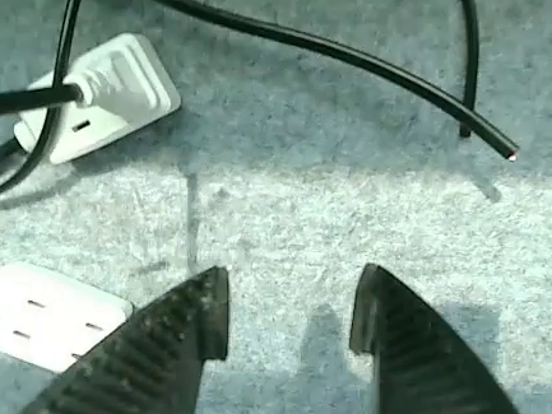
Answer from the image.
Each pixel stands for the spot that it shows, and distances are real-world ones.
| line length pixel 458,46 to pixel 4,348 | 20.8 centimeters |
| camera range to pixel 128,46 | 18.6 centimeters |
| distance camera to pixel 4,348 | 23.0 centimeters |
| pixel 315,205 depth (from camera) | 21.7 centimeters |
